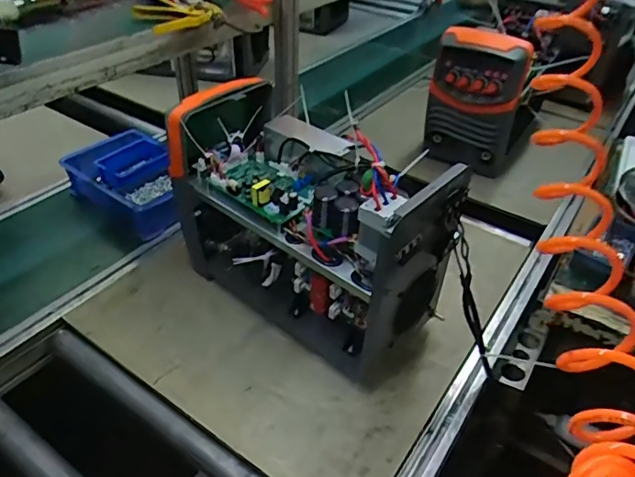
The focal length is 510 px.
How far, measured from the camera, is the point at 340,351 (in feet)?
2.714

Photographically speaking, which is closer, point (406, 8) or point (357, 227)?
point (357, 227)

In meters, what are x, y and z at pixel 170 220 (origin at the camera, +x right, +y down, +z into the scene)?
(-0.297, -0.036, 1.033)

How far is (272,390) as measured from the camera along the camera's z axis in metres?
0.794

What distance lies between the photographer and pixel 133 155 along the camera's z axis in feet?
3.900

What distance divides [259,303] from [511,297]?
51.0 centimetres

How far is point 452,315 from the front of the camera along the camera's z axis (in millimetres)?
890

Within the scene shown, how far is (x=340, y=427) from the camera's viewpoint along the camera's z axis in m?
0.742

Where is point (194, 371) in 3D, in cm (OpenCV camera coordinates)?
(-19.4, 20.9, 80.5)

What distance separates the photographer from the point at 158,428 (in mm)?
767

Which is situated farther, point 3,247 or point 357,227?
point 3,247

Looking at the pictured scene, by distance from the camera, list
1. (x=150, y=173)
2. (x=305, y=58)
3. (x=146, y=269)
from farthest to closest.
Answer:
1. (x=305, y=58)
2. (x=150, y=173)
3. (x=146, y=269)

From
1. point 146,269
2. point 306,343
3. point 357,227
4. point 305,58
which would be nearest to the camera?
point 357,227

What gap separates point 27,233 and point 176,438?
58.1 centimetres

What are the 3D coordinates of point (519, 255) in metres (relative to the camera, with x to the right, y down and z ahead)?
(0.425, 0.036, 1.076)

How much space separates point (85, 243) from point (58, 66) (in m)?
0.459

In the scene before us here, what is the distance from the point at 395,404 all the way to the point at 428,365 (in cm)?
8.7

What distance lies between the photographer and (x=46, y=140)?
141.7 centimetres

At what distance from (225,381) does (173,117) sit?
0.418 meters

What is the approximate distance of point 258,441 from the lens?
72.7 centimetres

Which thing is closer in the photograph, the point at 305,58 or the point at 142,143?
the point at 142,143

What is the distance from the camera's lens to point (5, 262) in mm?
989

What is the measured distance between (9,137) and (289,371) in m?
1.095
